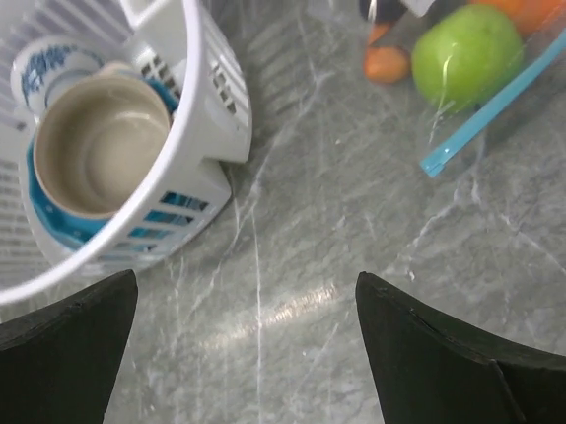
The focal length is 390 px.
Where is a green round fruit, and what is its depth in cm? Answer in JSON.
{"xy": [465, 58], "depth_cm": 28.2}
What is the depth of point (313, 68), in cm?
42.3
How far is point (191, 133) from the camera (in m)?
0.298
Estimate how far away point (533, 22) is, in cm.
28.7
